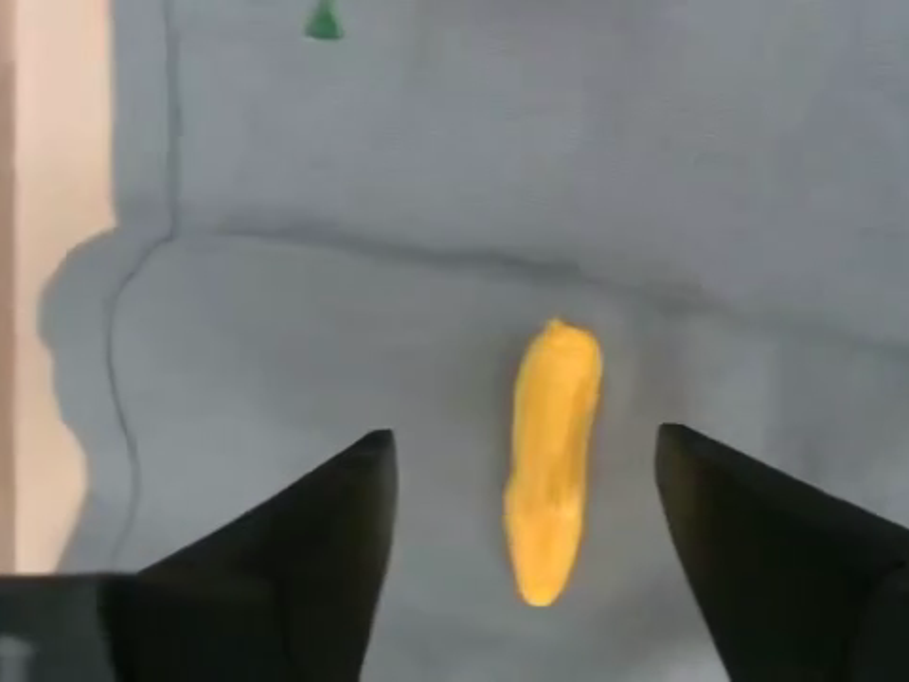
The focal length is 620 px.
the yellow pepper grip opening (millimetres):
16
